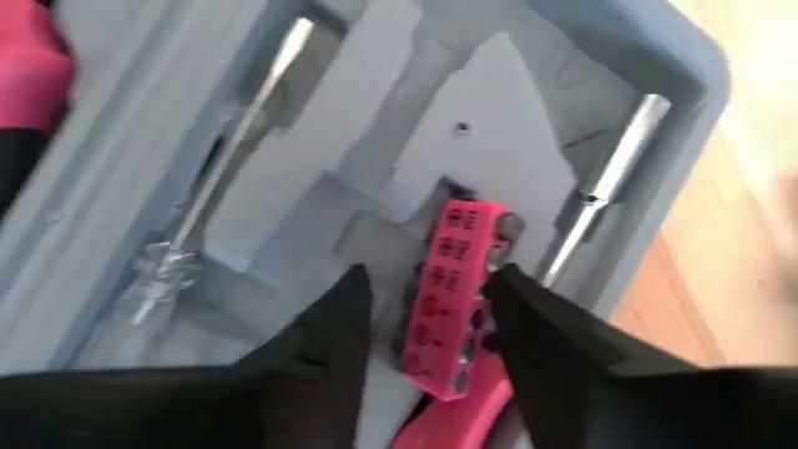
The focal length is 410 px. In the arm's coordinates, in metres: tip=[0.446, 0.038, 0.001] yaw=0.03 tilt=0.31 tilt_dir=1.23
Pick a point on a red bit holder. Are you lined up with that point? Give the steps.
Red bit holder: pixel (478, 230)
Going straight down, the gripper lands at: (437, 294)
Error right in the picture ~ 0.010 m
Error up in the picture ~ 0.018 m
Picture right, in the arm's axes = (cos(yaw), sin(yaw)) = (cos(0.03), sin(0.03)) = (1.000, 0.030)
Picture up, in the arm's axes = (-sin(yaw), cos(yaw)) = (-0.030, 1.000)
Move = error right * picture right + error up * picture up = 0.010 * (1.000, 0.030) + 0.018 * (-0.030, 1.000) = (0.009, 0.018) m
Goal = tip + move = (0.446, 0.038) + (0.009, 0.018) = (0.455, 0.056) m
Distance to move = sqrt(0.009**2 + 0.018**2) = 0.02012 m
Lined up (within 0.02 m)? 0.02012 >= 0.02, so no
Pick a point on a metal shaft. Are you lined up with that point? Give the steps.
Metal shaft: pixel (600, 191)
Going straight down, the gripper lands at: (437, 294)
Error right in the picture ~ 0.054 m
Error up in the picture ~ 0.028 m
Picture right, in the arm's axes = (cos(yaw), sin(yaw)) = (cos(0.03), sin(0.03)) = (1.000, 0.030)
Picture up, in the arm's axes = (-sin(yaw), cos(yaw)) = (-0.030, 1.000)
Move = error right * picture right + error up * picture up = 0.054 * (1.000, 0.030) + 0.028 * (-0.030, 1.000) = (0.053, 0.030) m
Goal = tip + move = (0.446, 0.038) + (0.053, 0.030) = (0.499, 0.068) m
Distance to move = sqrt(0.053**2 + 0.030**2) = 0.061 m
Lined up (within 0.02 m)? 0.061 >= 0.02, so no
